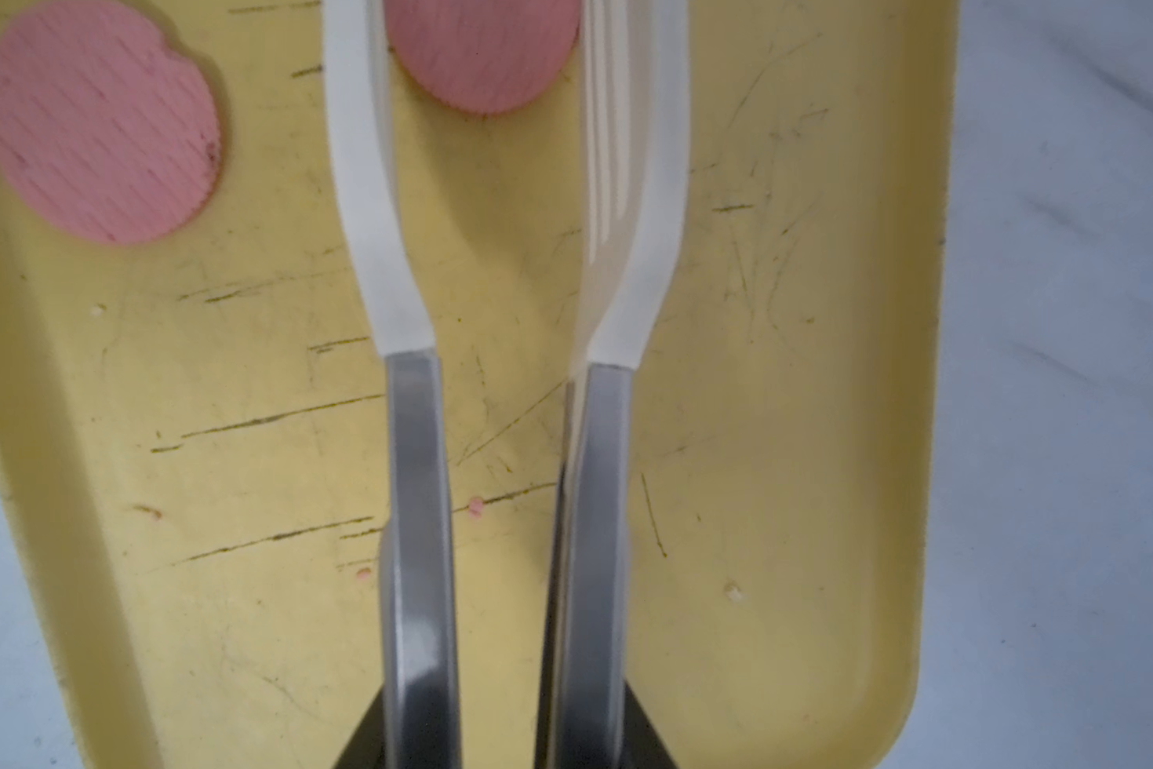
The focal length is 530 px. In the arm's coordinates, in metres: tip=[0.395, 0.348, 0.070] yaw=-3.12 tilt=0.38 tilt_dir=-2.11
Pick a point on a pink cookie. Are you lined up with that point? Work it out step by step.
Pink cookie: at (99, 110)
Going straight down, the gripper lands at: (470, 581)
Offset right in the picture ≈ -0.076 m
Offset up in the picture ≈ 0.102 m
Picture right, in the arm's axes = (cos(yaw), sin(yaw)) = (cos(-3.12), sin(-3.12)) = (-1.000, -0.022)
Picture up, in the arm's axes = (-sin(yaw), cos(yaw)) = (0.022, -1.000)
Move = offset right × picture right + offset up × picture up = -0.076 × (-1.000, -0.022) + 0.102 × (0.022, -1.000) = (0.078, -0.100) m
Target = tip + move = (0.395, 0.348) + (0.078, -0.100) = (0.473, 0.248) m
Length of the move = √(0.078² + (-0.100)²) = 0.127 m
Lined up (within 0.02 m)? 0.127 ≥ 0.02, so no
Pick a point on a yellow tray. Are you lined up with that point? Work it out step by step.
Yellow tray: at (177, 374)
Going straight down, the gripper lands at: (470, 581)
Offset right in the picture ≈ -0.067 m
Offset up in the picture ≈ 0.051 m
Picture right, in the arm's axes = (cos(yaw), sin(yaw)) = (cos(-3.12), sin(-3.12)) = (-1.000, -0.022)
Picture up, in the arm's axes = (-sin(yaw), cos(yaw)) = (0.022, -1.000)
Move = offset right × picture right + offset up × picture up = -0.067 × (-1.000, -0.022) + 0.051 × (0.022, -1.000) = (0.068, -0.050) m
Target = tip + move = (0.395, 0.348) + (0.068, -0.050) = (0.463, 0.298) m
Length of the move = √(0.068² + (-0.050)²) = 0.084 m
Lined up (within 0.02 m)? 0.084 ≥ 0.02, so no
